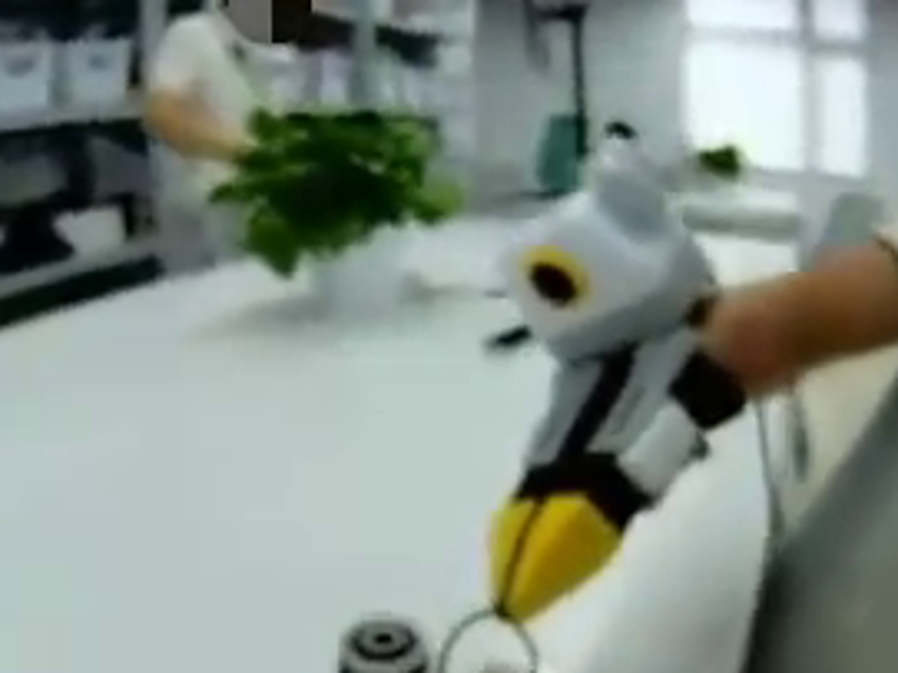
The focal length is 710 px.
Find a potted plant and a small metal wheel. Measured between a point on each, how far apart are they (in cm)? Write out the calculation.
Potted plant: pixel (329, 187), depth ~ 89.3 cm
Small metal wheel: pixel (379, 651), depth ~ 31.1 cm
Gap in the image plane ~ 42.7 cm
Depth gap = 89.3 - 31.1 = 58.2 cm
Total distance = sqrt(gap in the image plane**2 + depth gap**2) = sqrt(42.7**2 + 58.2**2) = 72.2 cm
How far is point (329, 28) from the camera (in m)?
3.36
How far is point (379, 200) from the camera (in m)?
0.90
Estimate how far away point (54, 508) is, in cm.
48.7
